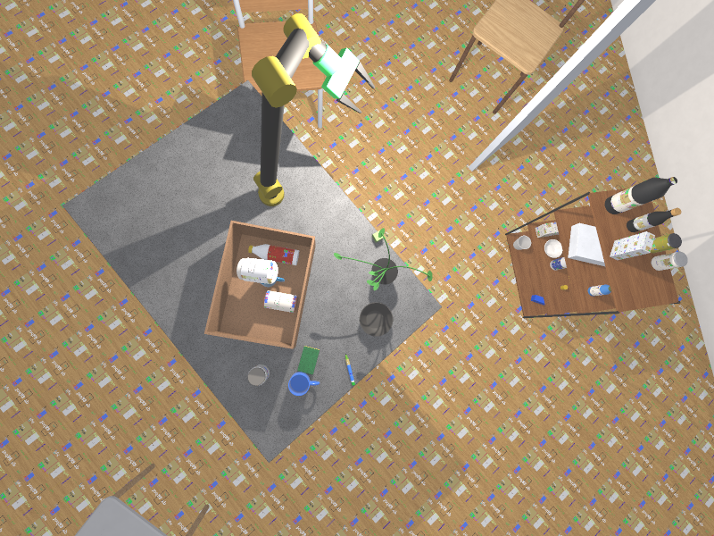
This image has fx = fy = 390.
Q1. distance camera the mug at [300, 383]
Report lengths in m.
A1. 1.46 meters.

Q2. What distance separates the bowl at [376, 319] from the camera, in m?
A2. 1.53 meters.

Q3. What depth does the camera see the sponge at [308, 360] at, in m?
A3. 1.45 meters.

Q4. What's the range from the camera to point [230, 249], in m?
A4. 1.40 meters.

